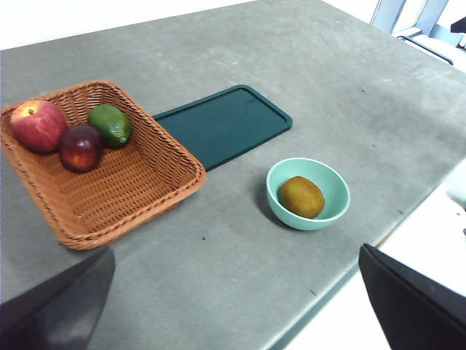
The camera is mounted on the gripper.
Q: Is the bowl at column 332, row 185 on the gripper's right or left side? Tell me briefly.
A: My answer: right.
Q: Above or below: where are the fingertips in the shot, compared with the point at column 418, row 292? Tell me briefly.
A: In the shot, the fingertips are above the point at column 418, row 292.
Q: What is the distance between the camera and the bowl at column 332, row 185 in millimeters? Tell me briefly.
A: It's 512mm away.
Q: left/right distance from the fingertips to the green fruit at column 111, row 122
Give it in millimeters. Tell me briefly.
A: Best guess: 193mm to the left.
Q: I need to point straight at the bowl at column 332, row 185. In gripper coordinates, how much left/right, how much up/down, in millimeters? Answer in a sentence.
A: It's 144mm to the right and 123mm down in the gripper's frame.
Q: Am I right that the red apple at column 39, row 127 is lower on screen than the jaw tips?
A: No.
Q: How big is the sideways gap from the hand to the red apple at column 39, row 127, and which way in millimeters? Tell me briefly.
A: Around 277mm to the left.
